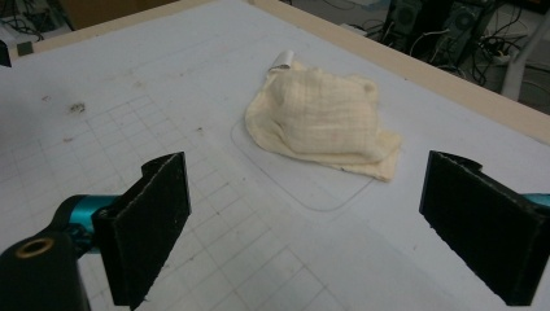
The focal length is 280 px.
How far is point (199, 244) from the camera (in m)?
0.211
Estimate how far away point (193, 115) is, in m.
0.310
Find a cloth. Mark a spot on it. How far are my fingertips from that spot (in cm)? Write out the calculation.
Where the fingertips would meet: pixel (296, 176), depth: about 11.2 cm
Cloth: pixel (311, 115), depth: about 23.6 cm
Forward = object depth - fingertip depth = 23.6 - 11.2 = 12.4 cm
Right of the fingertips: about 2.3 cm
Down from the fingertips: about -4.2 cm
Distance = sqrt(forward^2 + right^2 + down^2) = sqrt(12.4^2 + 2.3^2 + (-4.2)^2) = 13.3 cm
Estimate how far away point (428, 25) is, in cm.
147.2
